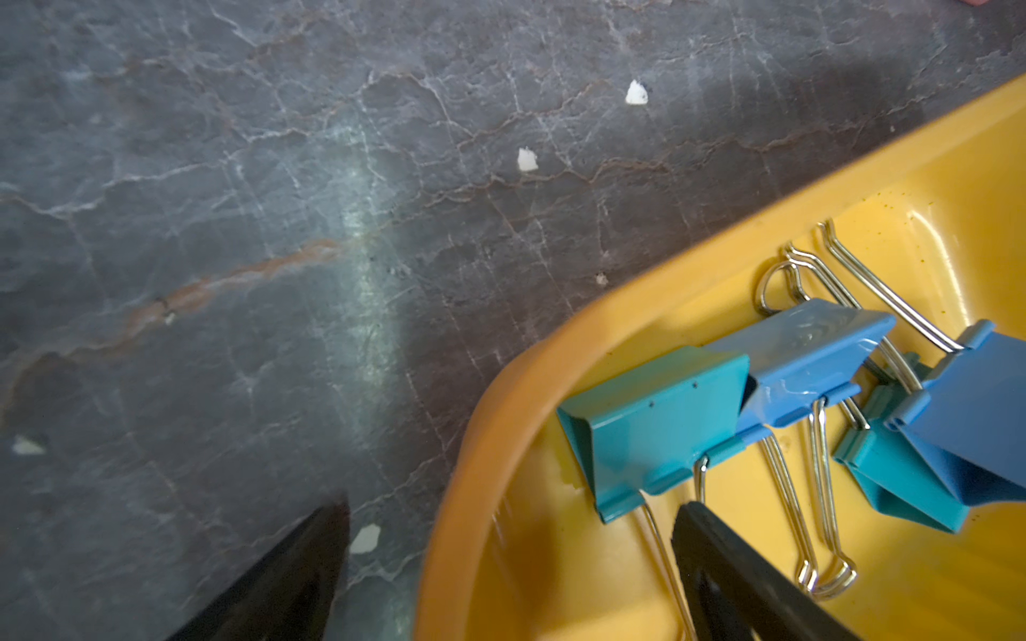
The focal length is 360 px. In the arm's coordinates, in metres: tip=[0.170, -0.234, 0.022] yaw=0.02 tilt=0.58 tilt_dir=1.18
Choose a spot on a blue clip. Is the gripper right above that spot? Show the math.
Blue clip: at (807, 348)
Where the gripper would land: (500, 501)
Offset right in the image ≈ 0.086 m
Offset up in the image ≈ 0.042 m
Image right, in the arm's axes = (cos(yaw), sin(yaw)) = (cos(0.02), sin(0.02)) = (1.000, 0.020)
Image up, in the arm's axes = (-sin(yaw), cos(yaw)) = (-0.020, 1.000)
Move = offset right * image right + offset up * image up = 0.086 * (1.000, 0.020) + 0.042 * (-0.020, 1.000) = (0.085, 0.044) m
Target = tip + move = (0.170, -0.234) + (0.085, 0.044) = (0.255, -0.190) m
Length of the move = sqrt(0.085^2 + 0.044^2) = 0.096 m
Lined up (within 0.02 m)? 0.096 >= 0.02, so no
